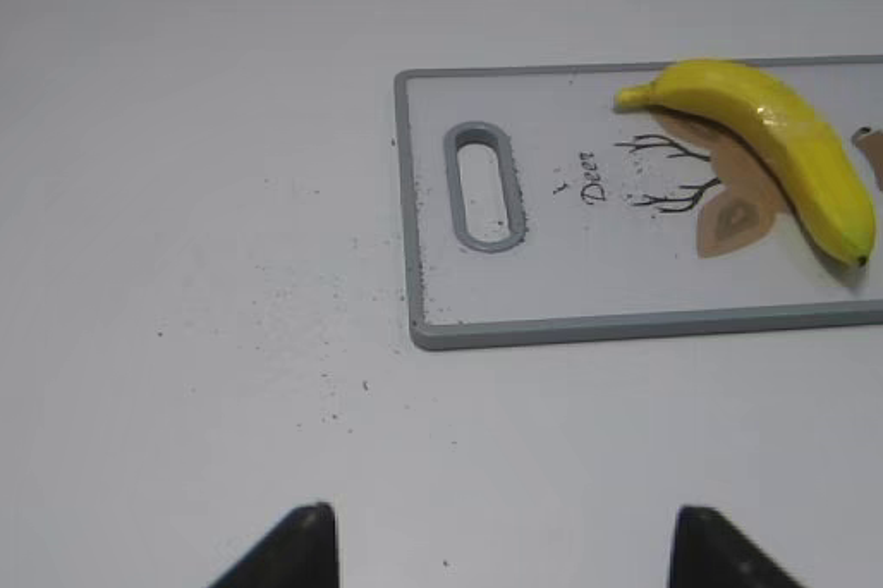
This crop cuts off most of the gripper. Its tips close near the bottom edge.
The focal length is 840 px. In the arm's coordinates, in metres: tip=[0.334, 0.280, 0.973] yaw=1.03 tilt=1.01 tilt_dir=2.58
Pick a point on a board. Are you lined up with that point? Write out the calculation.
Board: pixel (639, 227)
Where the gripper would land if lowered straight down: below the picture
Offset right in the picture ≈ 0.087 m
Offset up in the picture ≈ 0.288 m
Picture right, in the arm's axes = (cos(yaw), sin(yaw)) = (cos(1.03), sin(1.03)) = (0.515, 0.857)
Picture up, in the arm's axes = (-sin(yaw), cos(yaw)) = (-0.857, 0.515)
Move = offset right · picture right + offset up · picture up = 0.087 · (0.515, 0.857) + 0.288 · (-0.857, 0.515) = (-0.202, 0.223) m
New position = tip + move = (0.334, 0.280) + (-0.202, 0.223) = (0.132, 0.503) m
Distance to move = √((-0.202)² + 0.223²) = 0.301 m
Lined up (within 0.02 m)? 0.301 ≥ 0.02, so no
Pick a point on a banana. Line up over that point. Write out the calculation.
Banana: pixel (734, 95)
Where the gripper would land if lowered straight down: below the picture
Offset right in the picture ≈ 0.145 m
Offset up in the picture ≈ 0.368 m
Picture right, in the arm's axes = (cos(yaw), sin(yaw)) = (cos(1.03), sin(1.03)) = (0.515, 0.857)
Picture up, in the arm's axes = (-sin(yaw), cos(yaw)) = (-0.857, 0.515)
Move = offset right · picture right + offset up · picture up = 0.145 · (0.515, 0.857) + 0.368 · (-0.857, 0.515) = (-0.241, 0.314) m
New position = tip + move = (0.334, 0.280) + (-0.241, 0.314) = (0.093, 0.594) m
Distance to move = √((-0.241)² + 0.314²) = 0.396 m
Lined up already (within 0.02 m)? 0.396 ≥ 0.02, so no
